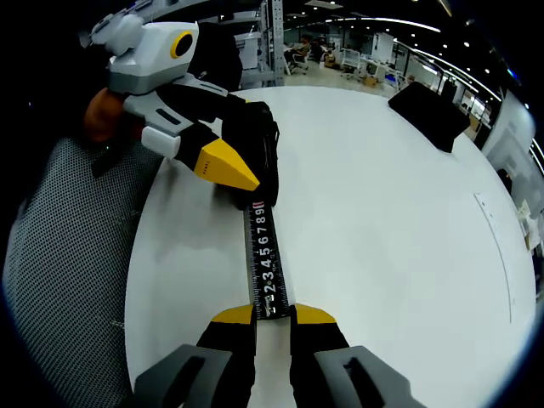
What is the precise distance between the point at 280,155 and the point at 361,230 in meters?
0.132

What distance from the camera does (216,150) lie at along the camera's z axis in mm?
123

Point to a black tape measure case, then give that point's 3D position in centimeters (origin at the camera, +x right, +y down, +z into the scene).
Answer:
(257, 144), at (-1.6, -6.4, 15.4)

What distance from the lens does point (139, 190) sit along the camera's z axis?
0.211m

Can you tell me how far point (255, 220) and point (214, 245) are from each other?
1.75 inches

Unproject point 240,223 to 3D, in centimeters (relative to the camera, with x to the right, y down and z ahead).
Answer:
(-3.3, 0.8, 17.1)

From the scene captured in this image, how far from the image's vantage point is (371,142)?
0.233m

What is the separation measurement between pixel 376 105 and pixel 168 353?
57.6 cm

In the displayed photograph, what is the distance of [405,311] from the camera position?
4.38 inches

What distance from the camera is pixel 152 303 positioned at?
125 millimetres

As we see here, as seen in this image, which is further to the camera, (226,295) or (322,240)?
(322,240)

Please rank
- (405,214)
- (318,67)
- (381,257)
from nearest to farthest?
(381,257) < (405,214) < (318,67)

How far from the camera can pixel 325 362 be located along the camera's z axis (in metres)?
0.046

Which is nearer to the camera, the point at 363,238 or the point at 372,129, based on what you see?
the point at 363,238

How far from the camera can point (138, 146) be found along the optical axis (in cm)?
22.0

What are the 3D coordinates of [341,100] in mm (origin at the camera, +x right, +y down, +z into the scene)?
(157, -270, 340)

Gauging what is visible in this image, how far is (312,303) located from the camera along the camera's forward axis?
0.126 m

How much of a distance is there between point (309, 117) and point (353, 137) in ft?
0.288
